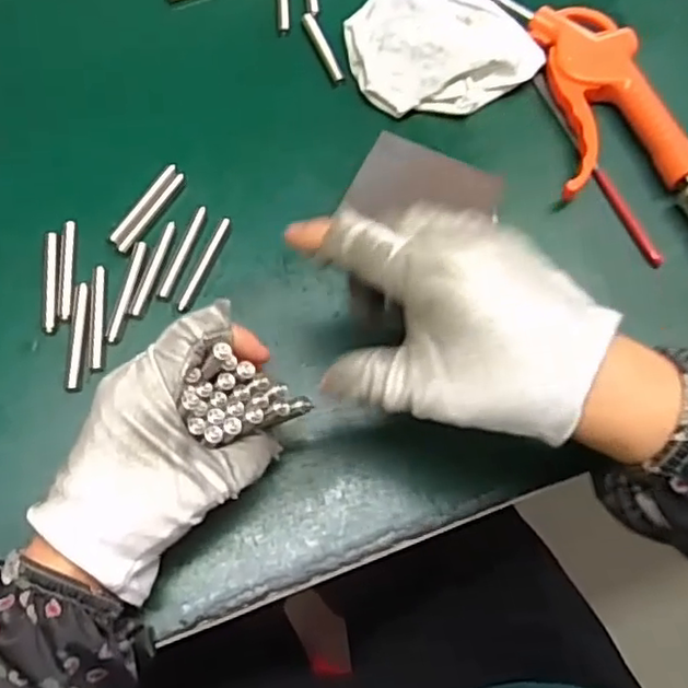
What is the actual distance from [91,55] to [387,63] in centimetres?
19.5

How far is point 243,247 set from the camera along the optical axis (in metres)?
0.387

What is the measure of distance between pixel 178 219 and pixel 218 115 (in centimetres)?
9.0

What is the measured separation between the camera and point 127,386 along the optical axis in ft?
0.949

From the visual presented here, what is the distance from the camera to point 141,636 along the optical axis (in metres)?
0.311

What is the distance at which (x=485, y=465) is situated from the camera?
349 millimetres

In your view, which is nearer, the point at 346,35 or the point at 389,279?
the point at 389,279

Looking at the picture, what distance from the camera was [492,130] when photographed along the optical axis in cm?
43.1

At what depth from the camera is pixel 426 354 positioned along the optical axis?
0.899 ft

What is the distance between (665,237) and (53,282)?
1.119 feet

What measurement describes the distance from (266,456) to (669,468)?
0.525 feet

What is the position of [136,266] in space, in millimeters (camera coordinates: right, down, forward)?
(-115, -43, 376)

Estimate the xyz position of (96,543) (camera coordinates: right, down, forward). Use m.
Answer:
(-0.099, 0.078, 0.279)

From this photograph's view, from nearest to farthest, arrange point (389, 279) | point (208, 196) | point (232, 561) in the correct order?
point (389, 279), point (232, 561), point (208, 196)

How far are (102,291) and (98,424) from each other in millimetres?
105

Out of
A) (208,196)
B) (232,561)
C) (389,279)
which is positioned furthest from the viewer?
(208,196)

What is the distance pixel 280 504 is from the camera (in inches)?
13.50

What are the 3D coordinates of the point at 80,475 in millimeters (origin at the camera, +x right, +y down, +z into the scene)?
(-109, 53, 286)

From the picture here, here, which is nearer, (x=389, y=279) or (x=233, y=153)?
(x=389, y=279)

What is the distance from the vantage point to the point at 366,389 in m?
0.286

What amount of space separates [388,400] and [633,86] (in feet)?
0.879

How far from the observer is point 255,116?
432 mm
